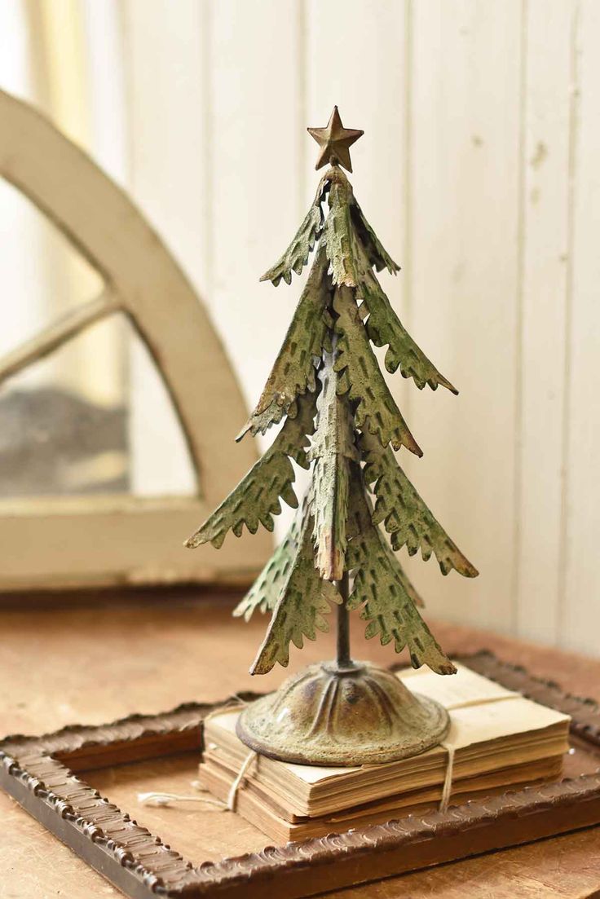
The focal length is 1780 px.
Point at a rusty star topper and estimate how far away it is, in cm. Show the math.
Pixel: (335, 141)
Edge pixels: (335, 159), (336, 106)
Size in pixels = sqrt((336 - 335)^2 + (159 - 106)^2) = 53 px
Real size: about 2.6 cm
Distance from the camera = focal length * real size / size in pixels = 1780 * 2.6 / 53 = 87.3 cm
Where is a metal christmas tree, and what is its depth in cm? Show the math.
Pixel: (340, 498)
Edge pixels: (336, 107), (340, 763)
Size in pixels = sqrt((340 - 336)^2 + (763 - 107)^2) = 656 px
Real size: about 32.9 cm
Distance from the camera = focal length * real size / size in pixels = 1780 * 32.9 / 656 = 89.3 cm
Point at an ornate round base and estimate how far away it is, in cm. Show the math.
Pixel: (342, 717)
Edge pixels: (238, 719), (447, 716)
Size in pixels = sqrt((447 - 238)^2 + (719 - 716)^2) = 209 px
Real size: about 10.6 cm
Distance from the camera = focal length * real size / size in pixels = 1780 * 10.6 / 209 = 90.3 cm
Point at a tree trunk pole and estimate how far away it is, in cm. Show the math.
Pixel: (344, 625)
Edge pixels: (344, 573), (344, 667)
Size in pixels = 667 - 573 = 94 px
Real size: about 4.9 cm
Distance from the camera = focal length * real size / size in pixels = 1780 * 4.9 / 94 = 92.8 cm
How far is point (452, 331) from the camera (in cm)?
123.2
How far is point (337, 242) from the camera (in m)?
0.878
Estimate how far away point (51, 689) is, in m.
1.105
